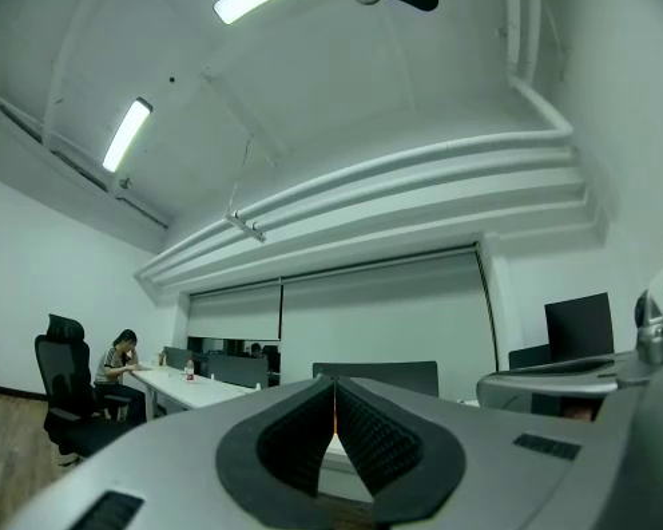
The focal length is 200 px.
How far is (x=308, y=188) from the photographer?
4.133 ft

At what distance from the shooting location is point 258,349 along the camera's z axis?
7.209ft

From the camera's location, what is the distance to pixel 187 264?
255.5 centimetres

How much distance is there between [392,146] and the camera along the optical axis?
175.7cm

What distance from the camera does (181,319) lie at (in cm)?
261.6

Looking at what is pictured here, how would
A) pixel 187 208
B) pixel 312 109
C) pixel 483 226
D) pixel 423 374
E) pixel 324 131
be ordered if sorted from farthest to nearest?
pixel 187 208 > pixel 324 131 > pixel 312 109 > pixel 483 226 > pixel 423 374

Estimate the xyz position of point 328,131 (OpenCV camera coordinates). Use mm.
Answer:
(-37, -1517, 2094)

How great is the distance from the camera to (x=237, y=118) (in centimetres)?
171.9

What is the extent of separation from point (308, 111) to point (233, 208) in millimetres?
1498

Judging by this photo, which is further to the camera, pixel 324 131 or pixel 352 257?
pixel 324 131

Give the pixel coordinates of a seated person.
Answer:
(120, 362)

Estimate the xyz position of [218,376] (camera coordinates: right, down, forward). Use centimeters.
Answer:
(-112.8, 110.1, 169.5)

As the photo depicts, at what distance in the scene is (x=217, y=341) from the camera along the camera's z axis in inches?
97.44

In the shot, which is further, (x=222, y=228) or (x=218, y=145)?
(x=218, y=145)

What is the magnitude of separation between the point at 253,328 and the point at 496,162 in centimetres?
253.0

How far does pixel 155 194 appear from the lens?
2780mm

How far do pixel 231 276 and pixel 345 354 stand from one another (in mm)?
1538

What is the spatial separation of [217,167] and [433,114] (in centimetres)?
270.6
